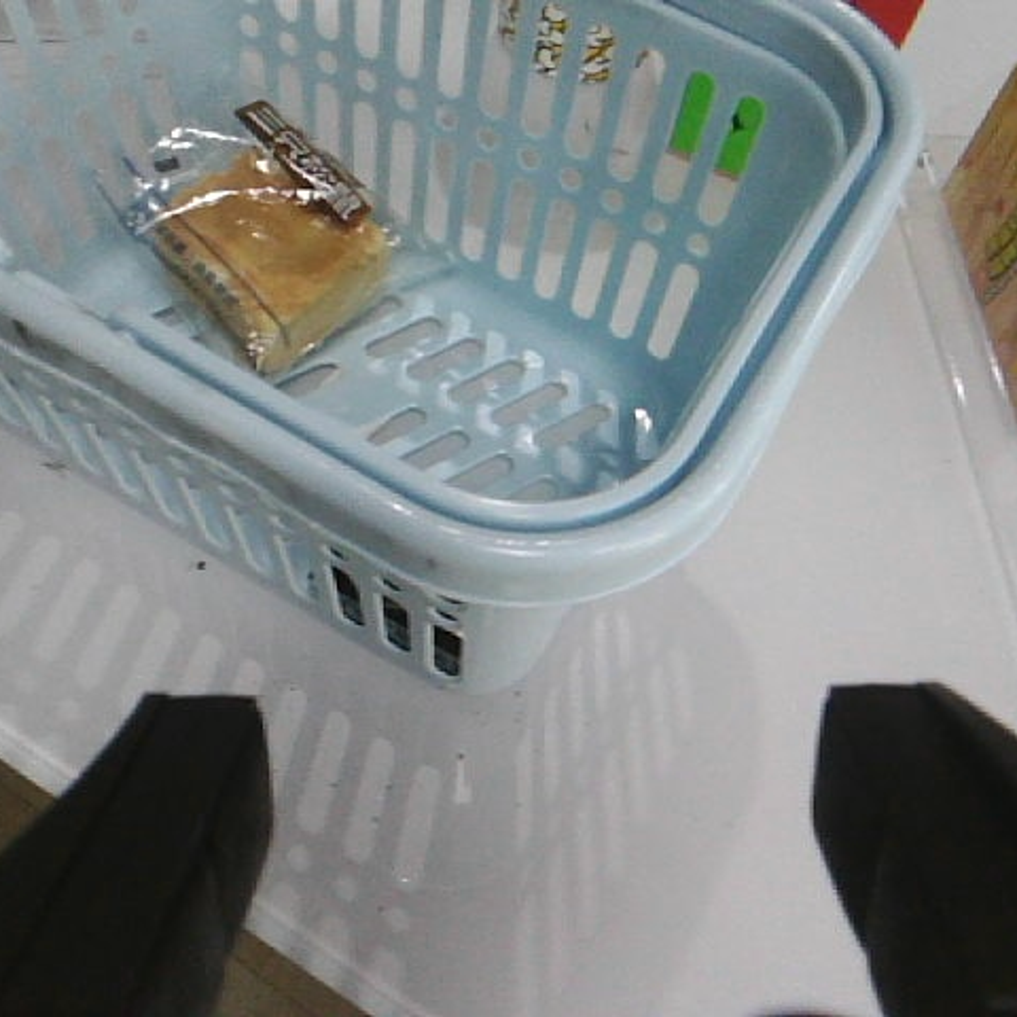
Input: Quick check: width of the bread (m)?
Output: 0.079 m.
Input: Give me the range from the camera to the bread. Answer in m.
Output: 0.418 m.
